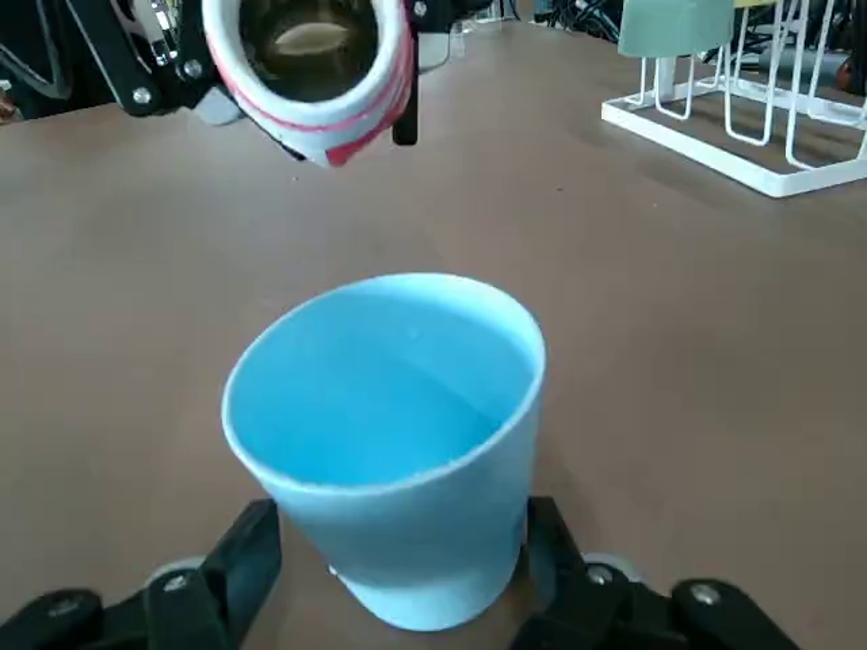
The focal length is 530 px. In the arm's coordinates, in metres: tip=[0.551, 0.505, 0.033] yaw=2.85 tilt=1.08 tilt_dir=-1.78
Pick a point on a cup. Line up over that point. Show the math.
Cup: at (394, 435)
Where the gripper would land: (421, 560)
Error right in the image: about -0.004 m
Error up in the image: about 0.024 m
Image right, in the arm's axes = (cos(yaw), sin(yaw)) = (cos(2.85), sin(2.85)) = (-0.958, 0.287)
Image up, in the arm's axes = (-sin(yaw), cos(yaw)) = (-0.287, -0.958)
Move = error right * image right + error up * image up = -0.004 * (-0.958, 0.287) + 0.024 * (-0.287, -0.958) = (-0.003, -0.024) m
New position = tip + move = (0.551, 0.505) + (-0.003, -0.024) = (0.548, 0.481) m
Distance to move = sqrt((-0.003)^2 + (-0.024)^2) = 0.024 m
Lined up to begin with (within 0.02 m)? 0.024 >= 0.02, so no
